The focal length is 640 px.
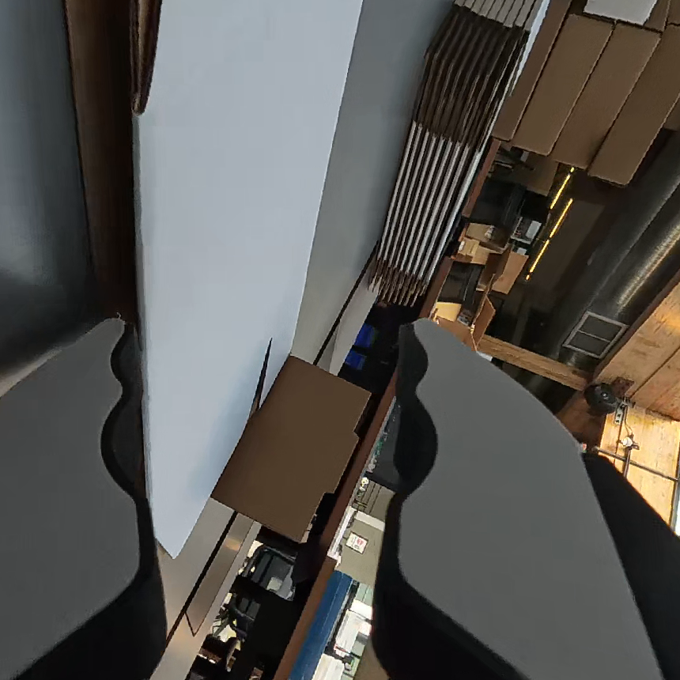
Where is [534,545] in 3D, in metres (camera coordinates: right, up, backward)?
(0.023, -0.025, -0.079)

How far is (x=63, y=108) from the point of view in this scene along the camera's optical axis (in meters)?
0.10

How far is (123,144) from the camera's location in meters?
0.12

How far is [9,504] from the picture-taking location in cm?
7.7

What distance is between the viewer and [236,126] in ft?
0.48

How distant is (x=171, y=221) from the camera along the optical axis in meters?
0.13

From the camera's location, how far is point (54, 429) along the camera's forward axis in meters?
0.09

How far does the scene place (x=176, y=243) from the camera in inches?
5.51

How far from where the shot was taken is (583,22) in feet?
2.05

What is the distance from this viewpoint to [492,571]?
0.07 metres
